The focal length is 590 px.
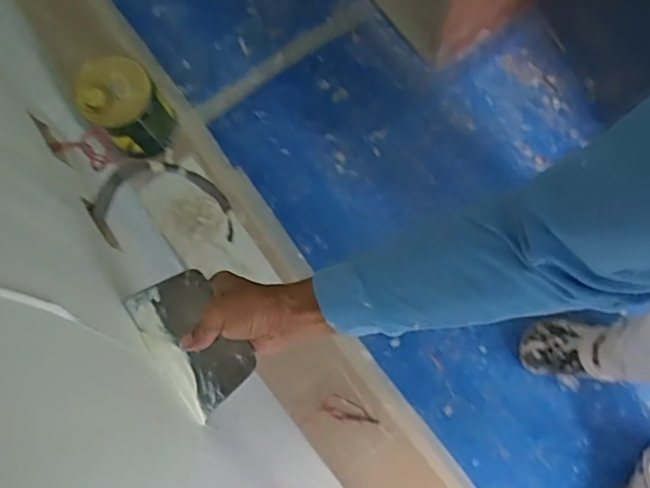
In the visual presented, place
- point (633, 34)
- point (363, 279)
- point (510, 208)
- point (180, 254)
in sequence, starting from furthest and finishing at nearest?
1. point (633, 34)
2. point (180, 254)
3. point (363, 279)
4. point (510, 208)

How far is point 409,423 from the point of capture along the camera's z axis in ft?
4.234

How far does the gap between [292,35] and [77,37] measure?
2.003 feet

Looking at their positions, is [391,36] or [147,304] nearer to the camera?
[147,304]

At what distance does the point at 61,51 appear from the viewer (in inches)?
64.10

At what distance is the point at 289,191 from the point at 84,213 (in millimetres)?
735

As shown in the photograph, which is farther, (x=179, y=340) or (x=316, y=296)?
(x=179, y=340)

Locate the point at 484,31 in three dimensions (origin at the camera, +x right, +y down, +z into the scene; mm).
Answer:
(382, -510, 1411)

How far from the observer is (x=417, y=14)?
1.476 m

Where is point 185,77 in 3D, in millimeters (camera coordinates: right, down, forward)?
(-352, -420, 1478)

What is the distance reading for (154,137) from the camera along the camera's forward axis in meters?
1.371

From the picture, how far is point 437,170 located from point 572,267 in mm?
1053

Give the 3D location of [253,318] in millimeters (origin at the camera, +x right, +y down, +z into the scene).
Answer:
(-63, 66, 520)

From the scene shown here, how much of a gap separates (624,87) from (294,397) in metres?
1.292

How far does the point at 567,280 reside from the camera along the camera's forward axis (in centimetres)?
40.0

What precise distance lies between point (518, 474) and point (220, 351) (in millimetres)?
950

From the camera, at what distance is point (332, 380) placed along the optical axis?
4.227 feet

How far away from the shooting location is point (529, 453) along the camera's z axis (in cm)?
126.8

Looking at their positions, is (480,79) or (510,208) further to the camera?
(480,79)

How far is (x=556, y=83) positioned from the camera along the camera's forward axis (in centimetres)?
144.9

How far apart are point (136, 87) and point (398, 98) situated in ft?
2.052

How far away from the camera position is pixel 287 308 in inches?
20.47

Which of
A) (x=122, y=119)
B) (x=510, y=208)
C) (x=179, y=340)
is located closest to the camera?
(x=510, y=208)
